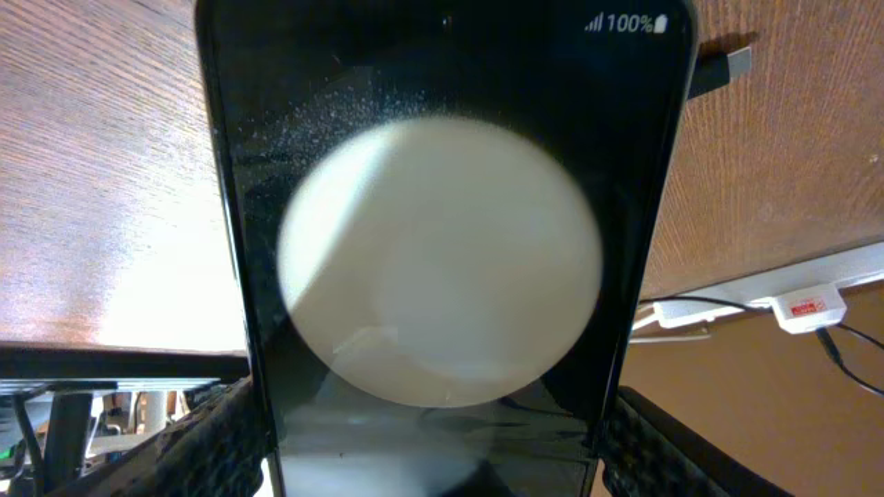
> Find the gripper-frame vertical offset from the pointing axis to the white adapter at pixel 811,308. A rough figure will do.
Down 15 centimeters.
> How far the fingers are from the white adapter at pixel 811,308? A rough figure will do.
45 centimeters.
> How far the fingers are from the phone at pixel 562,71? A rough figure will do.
7 centimeters.
